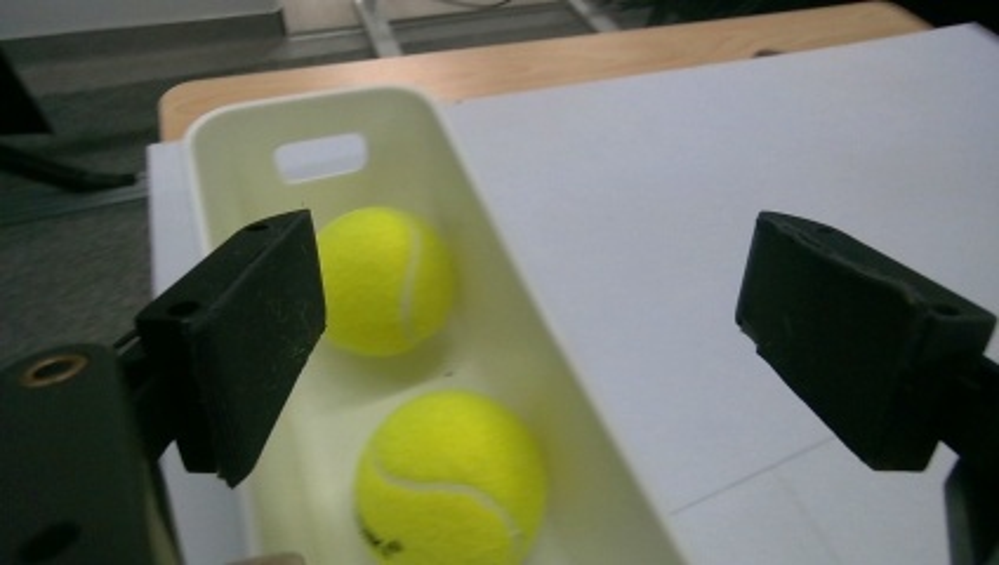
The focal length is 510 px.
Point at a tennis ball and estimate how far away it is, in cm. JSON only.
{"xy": [448, 481], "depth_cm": 16.6}
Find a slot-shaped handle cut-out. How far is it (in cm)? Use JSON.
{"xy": [309, 158], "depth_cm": 32.4}
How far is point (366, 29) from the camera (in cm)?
168.3
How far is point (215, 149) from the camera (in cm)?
20.4
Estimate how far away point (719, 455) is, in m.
0.239
